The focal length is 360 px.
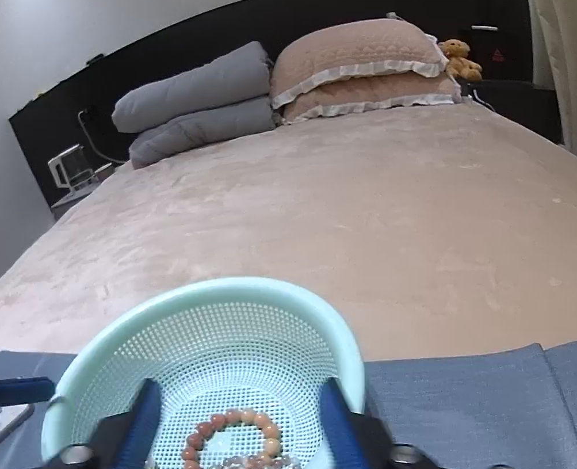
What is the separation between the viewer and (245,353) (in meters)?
0.278

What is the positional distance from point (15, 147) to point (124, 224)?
1726 millimetres

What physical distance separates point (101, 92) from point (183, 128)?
761 mm

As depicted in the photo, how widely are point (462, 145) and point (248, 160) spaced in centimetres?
51.5

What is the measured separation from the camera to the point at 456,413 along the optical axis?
198 millimetres

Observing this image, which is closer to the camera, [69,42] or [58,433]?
[58,433]

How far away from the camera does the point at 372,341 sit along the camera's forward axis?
0.276 m

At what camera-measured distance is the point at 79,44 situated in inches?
57.94

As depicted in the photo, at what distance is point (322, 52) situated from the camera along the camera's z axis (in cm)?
115.5

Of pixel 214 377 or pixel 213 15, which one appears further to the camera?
pixel 213 15

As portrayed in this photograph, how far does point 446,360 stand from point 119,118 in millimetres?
1363

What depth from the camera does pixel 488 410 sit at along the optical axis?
190mm

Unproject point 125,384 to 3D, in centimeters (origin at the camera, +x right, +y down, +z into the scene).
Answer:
(-12.8, 11.6, 24.0)

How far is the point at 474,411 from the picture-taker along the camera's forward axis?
7.63 inches

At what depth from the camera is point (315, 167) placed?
2.319 ft

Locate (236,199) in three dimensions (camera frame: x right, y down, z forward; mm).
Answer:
(-92, -64, 641)

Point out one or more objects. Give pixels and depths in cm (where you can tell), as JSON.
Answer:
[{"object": "bracelets", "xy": [232, 456]}, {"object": "basket", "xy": [115, 351], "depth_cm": 23.9}]

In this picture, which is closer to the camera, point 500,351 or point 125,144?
point 500,351
